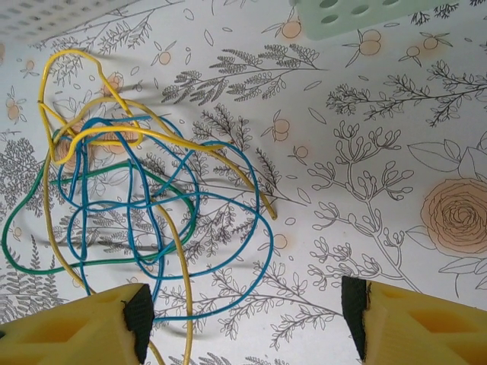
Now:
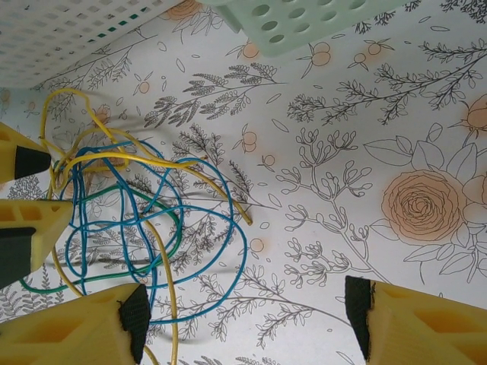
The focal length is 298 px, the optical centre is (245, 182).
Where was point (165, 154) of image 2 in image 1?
[184, 134]
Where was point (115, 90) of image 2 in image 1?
[130, 57]
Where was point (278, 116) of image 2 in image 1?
[316, 106]
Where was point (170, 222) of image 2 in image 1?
[184, 208]
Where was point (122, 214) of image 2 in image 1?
[129, 195]
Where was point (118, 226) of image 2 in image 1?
[124, 208]
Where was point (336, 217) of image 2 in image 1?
[370, 219]
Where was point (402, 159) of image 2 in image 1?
[449, 165]
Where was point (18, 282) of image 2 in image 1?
[4, 257]
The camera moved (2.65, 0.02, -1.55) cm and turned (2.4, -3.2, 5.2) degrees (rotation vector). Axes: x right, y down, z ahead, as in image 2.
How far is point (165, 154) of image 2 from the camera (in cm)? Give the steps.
Match in image 1: (184, 134)
Lens distortion: small
Without the rotation = (184, 134) rotated by (-2.4, 3.2, -5.2) degrees = (198, 152)
Shift in x = 198 - 165 = 33 px
Pixels from centre = 198 - 245 = -47 px
Depth = (focal length * move right - pixels from centre * move ahead) / shift = (298 * 2.65 - (-47) * (-1.55)) / 33 = (789.7 - 72.85) / 33 = 716.85 / 33 = 21.7 cm
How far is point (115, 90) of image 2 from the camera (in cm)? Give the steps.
Match in image 1: (130, 57)
Lens distortion: small
Without the rotation = (130, 57) rotated by (-2.4, 3.2, -5.2) degrees = (141, 84)
Shift in x = 141 - 115 = 26 px
Pixels from centre = 141 - 245 = -104 px
Depth = (focal length * move right - pixels from centre * move ahead) / shift = (298 * 2.65 - (-104) * (-1.55)) / 26 = (789.7 - 161.2) / 26 = 628.5 / 26 = 24.2 cm
